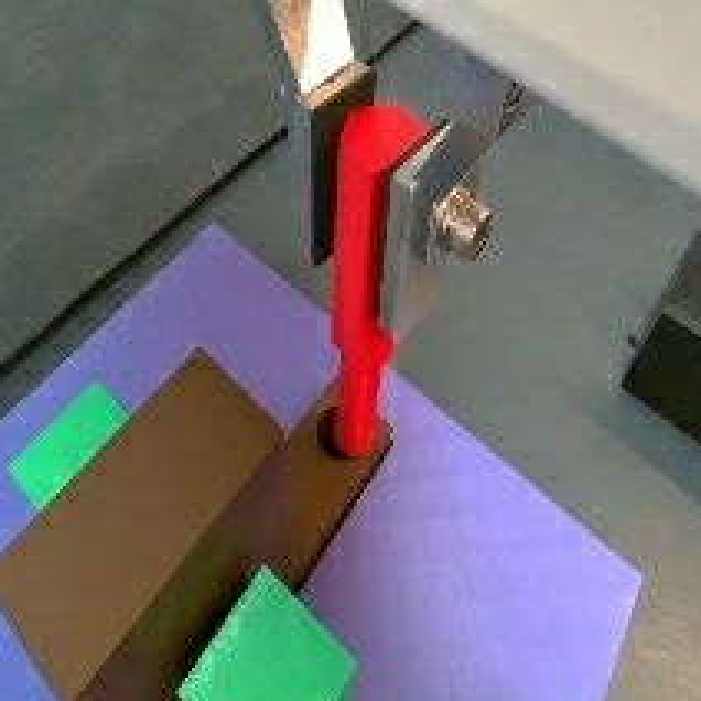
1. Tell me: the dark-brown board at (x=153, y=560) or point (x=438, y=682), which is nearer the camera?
The dark-brown board at (x=153, y=560).
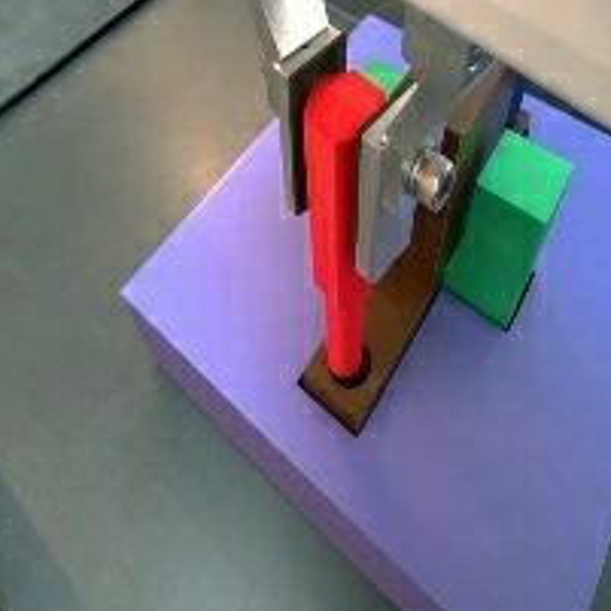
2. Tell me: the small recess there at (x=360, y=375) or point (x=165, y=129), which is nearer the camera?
The small recess there at (x=360, y=375).
